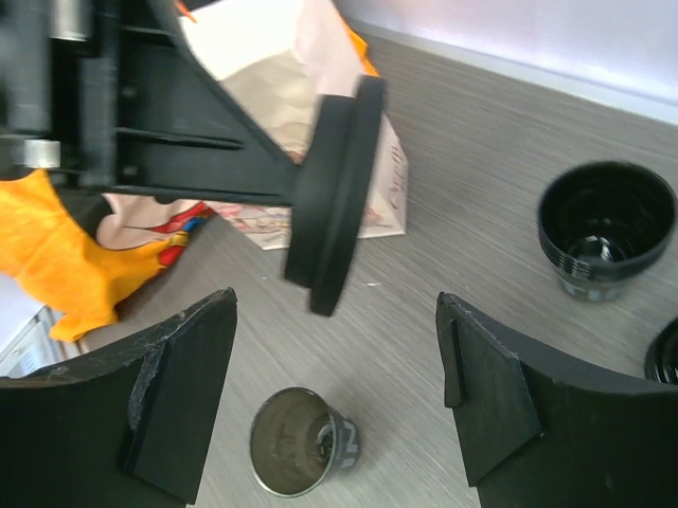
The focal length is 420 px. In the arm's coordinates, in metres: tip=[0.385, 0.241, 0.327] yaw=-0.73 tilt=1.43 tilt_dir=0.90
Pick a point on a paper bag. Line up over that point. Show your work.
Paper bag: at (279, 53)
Where the gripper would land: (332, 303)
Gap right in the picture ≈ -0.059 m
Gap up in the picture ≈ 0.220 m
Picture right, in the arm's axes = (cos(yaw), sin(yaw)) = (cos(-0.73), sin(-0.73)) = (0.745, -0.667)
Picture up, in the arm's axes = (-sin(yaw), cos(yaw)) = (0.667, 0.745)
Move = gap right × picture right + gap up × picture up = -0.059 × (0.745, -0.667) + 0.220 × (0.667, 0.745) = (0.103, 0.203) m
Target = tip + move = (0.385, 0.241) + (0.103, 0.203) = (0.488, 0.444) m
Distance to move = √(0.103² + 0.203²) = 0.228 m
Lined up before moving (within 0.02 m)? 0.228 ≥ 0.02, so no
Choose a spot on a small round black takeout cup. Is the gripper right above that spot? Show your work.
Small round black takeout cup: at (606, 214)
Where the gripper would land: (332, 303)
Gap right in the picture ≈ 0.150 m
Gap up in the picture ≈ 0.149 m
Picture right, in the arm's axes = (cos(yaw), sin(yaw)) = (cos(-0.73), sin(-0.73)) = (0.745, -0.667)
Picture up, in the arm's axes = (-sin(yaw), cos(yaw)) = (0.667, 0.745)
Move = gap right × picture right + gap up × picture up = 0.150 × (0.745, -0.667) + 0.149 × (0.667, 0.745) = (0.211, 0.011) m
Target = tip + move = (0.385, 0.241) + (0.211, 0.011) = (0.596, 0.252) m
Distance to move = √(0.211² + 0.011²) = 0.211 m
Lined up (within 0.02 m)? 0.211 ≥ 0.02, so no
